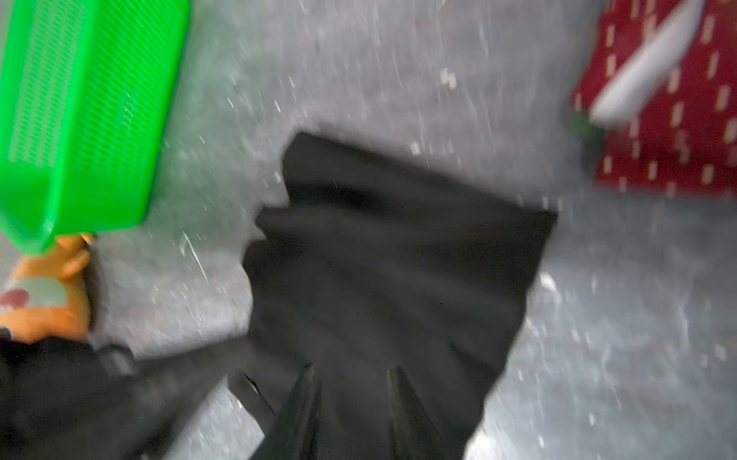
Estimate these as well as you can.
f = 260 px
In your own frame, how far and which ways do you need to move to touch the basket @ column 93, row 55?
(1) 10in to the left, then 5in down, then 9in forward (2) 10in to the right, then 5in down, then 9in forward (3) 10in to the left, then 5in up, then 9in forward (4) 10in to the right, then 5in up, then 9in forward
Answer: 3
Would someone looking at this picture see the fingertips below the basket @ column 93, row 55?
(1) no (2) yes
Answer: 2
